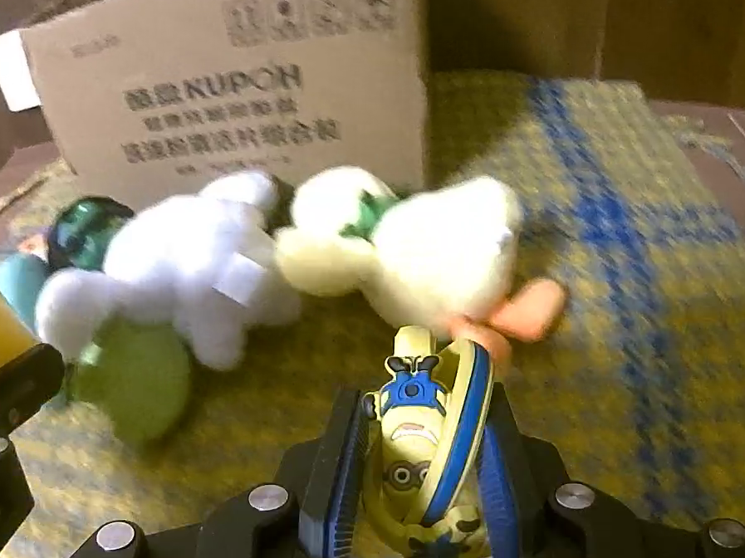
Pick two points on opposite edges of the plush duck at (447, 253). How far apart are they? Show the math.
Actual size ≈ 13.4 cm
Opposite edges: (294, 196), (564, 297)
Size in pixels = √((564 − 294)² + (297 − 196)²) = 288 px
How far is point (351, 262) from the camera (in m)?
0.202
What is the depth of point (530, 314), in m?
0.219
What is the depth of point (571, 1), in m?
0.362
